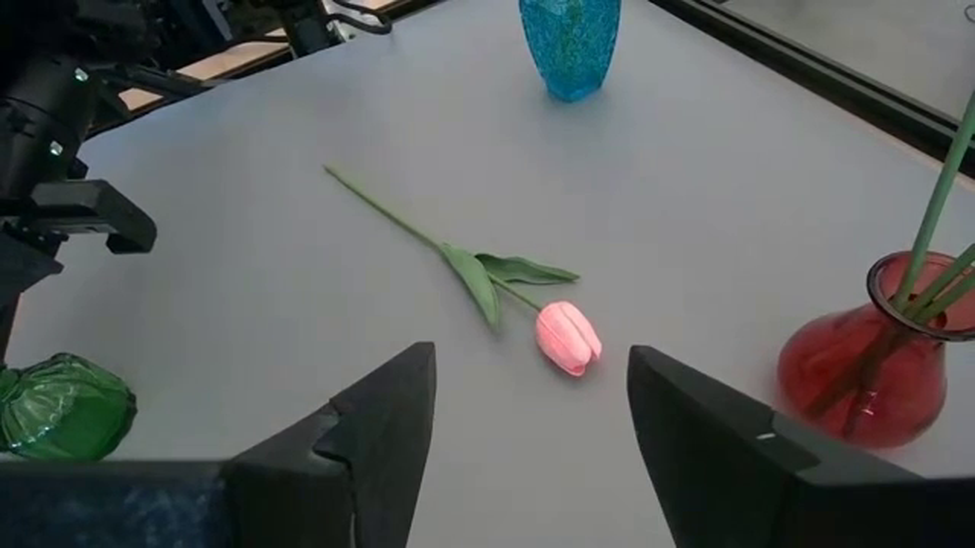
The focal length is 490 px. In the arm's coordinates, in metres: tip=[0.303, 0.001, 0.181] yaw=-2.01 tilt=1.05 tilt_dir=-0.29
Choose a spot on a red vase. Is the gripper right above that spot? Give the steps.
Red vase: pixel (861, 366)
Spot straight below the gripper: (603, 532)
Error right in the picture ~ 0.130 m
Error up in the picture ~ 0.055 m
Picture right, in the arm's axes = (cos(yaw), sin(yaw)) = (cos(-2.01), sin(-2.01)) = (-0.425, -0.905)
Picture up, in the arm's axes = (-sin(yaw), cos(yaw)) = (0.905, -0.425)
Move = error right * picture right + error up * picture up = 0.130 * (-0.425, -0.905) + 0.055 * (0.905, -0.425) = (-0.005, -0.141) m
Target = tip + move = (0.303, 0.001) + (-0.005, -0.141) = (0.298, -0.140) m
Length of the move = sqrt((-0.005)**2 + (-0.141)**2) = 0.141 m
Lined up (within 0.02 m)? 0.141 >= 0.02, so no
